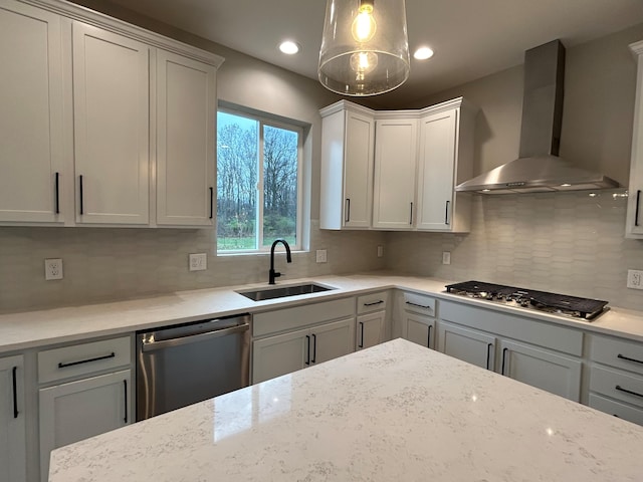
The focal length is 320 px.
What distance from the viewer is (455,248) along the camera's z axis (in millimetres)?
3021

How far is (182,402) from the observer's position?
5.62 feet

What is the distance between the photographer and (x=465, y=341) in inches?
90.9

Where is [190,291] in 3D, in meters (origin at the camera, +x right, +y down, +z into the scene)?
(-0.94, 0.36, 2.29)

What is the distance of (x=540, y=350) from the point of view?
6.40ft

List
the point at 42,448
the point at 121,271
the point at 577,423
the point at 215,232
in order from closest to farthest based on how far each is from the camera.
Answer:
the point at 577,423
the point at 42,448
the point at 121,271
the point at 215,232

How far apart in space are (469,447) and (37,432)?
172 centimetres

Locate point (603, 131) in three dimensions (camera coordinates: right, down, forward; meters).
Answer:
(1.93, -0.75, 2.19)

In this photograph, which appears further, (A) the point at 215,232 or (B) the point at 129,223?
(A) the point at 215,232

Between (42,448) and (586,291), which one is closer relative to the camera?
(42,448)

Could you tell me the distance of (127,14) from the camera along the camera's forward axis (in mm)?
2006

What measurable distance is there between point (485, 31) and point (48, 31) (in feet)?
8.26

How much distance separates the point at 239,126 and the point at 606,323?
9.11 feet

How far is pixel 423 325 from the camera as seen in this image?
2.57m

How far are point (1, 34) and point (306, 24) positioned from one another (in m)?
1.57

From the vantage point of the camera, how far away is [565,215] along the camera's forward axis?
92.5 inches

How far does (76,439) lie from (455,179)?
116 inches

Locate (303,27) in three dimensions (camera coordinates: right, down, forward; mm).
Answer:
(-117, -1420, 2127)

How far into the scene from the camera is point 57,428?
140 centimetres

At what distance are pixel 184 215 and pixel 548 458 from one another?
1.98 meters

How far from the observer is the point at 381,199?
300 centimetres

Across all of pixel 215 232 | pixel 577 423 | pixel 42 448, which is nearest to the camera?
pixel 577 423

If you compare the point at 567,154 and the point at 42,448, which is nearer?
the point at 42,448
